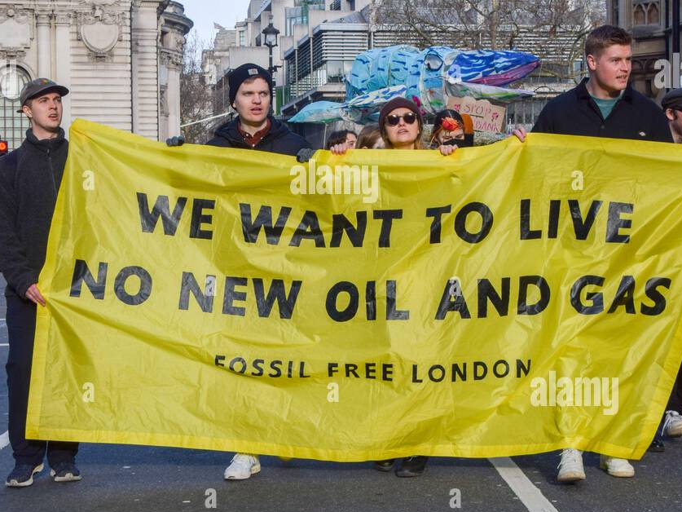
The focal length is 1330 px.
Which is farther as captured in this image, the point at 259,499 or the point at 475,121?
the point at 475,121

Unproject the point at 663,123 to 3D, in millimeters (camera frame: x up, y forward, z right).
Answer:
(765, 7679, 1864)

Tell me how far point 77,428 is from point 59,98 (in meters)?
1.92

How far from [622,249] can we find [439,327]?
1.10 meters

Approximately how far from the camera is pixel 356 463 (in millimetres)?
7826

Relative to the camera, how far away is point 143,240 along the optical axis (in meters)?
7.21

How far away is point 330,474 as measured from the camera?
24.4ft

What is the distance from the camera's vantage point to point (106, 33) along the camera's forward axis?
232 feet

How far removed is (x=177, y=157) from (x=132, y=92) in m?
72.3

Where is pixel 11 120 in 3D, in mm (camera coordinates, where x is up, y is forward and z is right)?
(7104, 69429, -17285)

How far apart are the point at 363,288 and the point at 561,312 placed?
1071 millimetres

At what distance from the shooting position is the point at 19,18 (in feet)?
225

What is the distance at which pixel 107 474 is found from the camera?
757 cm

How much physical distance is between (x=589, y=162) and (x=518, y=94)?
16188 mm

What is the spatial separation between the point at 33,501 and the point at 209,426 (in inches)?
38.4

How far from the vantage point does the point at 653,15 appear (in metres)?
35.8

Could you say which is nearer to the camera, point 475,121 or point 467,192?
point 467,192

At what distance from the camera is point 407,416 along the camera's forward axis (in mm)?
6957

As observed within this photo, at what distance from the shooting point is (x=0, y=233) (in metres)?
7.28

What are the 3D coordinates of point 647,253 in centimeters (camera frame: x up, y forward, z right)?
(2, 727, 167)
